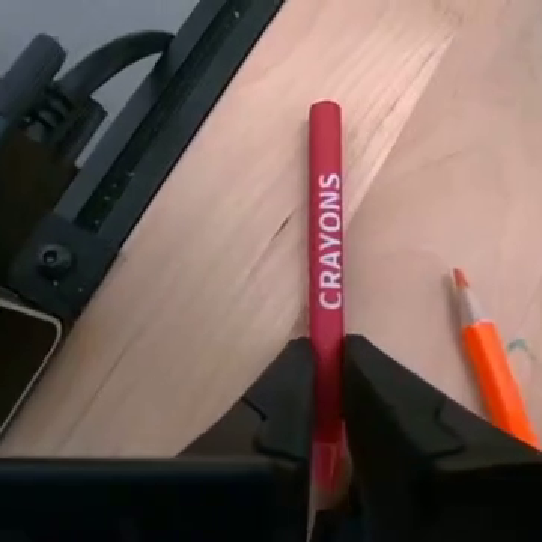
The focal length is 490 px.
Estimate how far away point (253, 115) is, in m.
0.109
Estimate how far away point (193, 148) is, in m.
0.107
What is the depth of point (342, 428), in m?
0.097
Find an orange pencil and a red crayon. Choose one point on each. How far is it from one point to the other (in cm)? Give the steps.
Orange pencil: pixel (490, 375), depth ≈ 9.6 cm
Red crayon: pixel (324, 240), depth ≈ 9.9 cm
Offset across the image ≈ 4.2 cm
Depth offset = 9.9 - 9.6 = 0.3 cm
Straight-line distance = sqrt(offset across the image^2 + depth offset^2) = sqrt(4.2^2 + 0.3^2) = 4.2 cm
